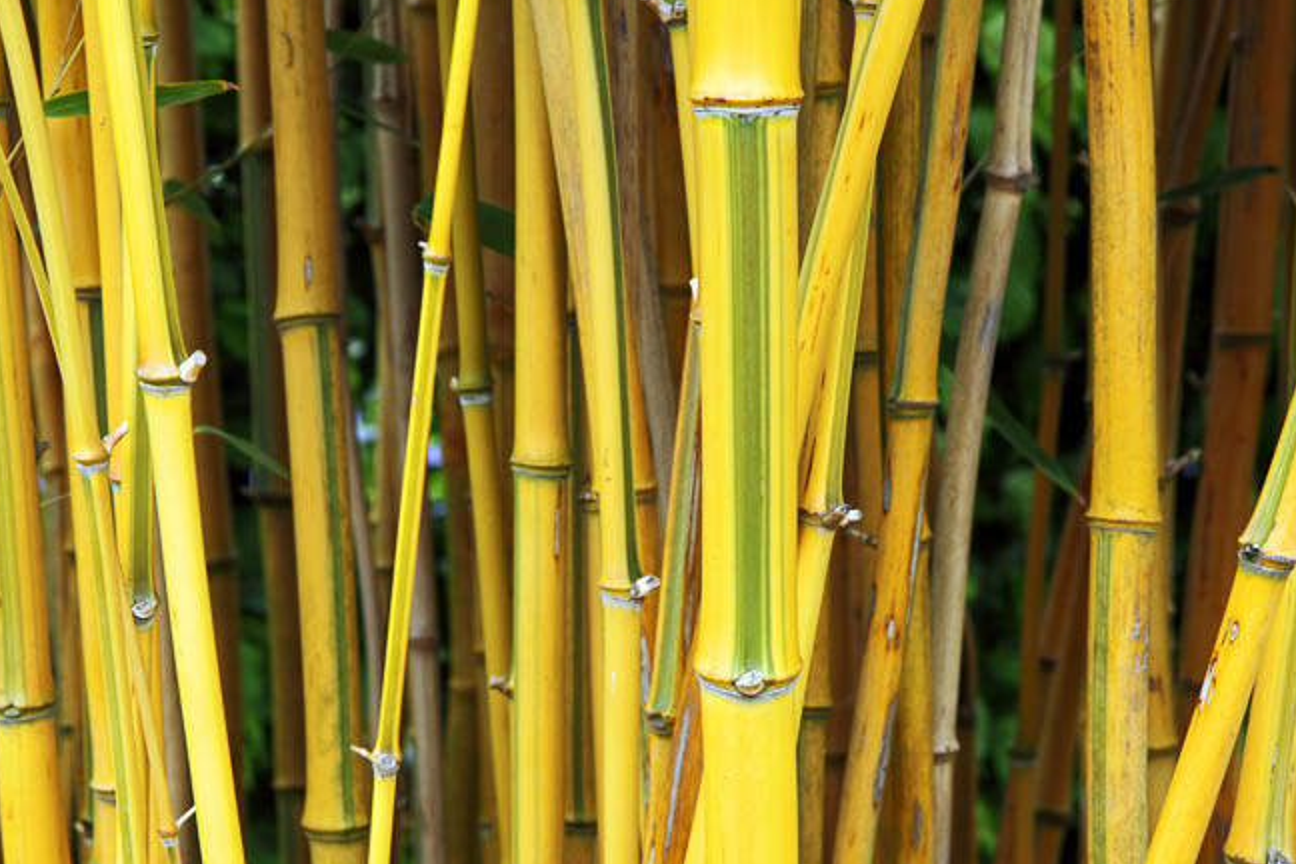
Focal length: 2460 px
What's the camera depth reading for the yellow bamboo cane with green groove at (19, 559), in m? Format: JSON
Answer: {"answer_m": 1.70}
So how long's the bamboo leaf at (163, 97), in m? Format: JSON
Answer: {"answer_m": 0.13}
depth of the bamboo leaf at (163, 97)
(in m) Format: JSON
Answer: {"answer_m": 1.72}
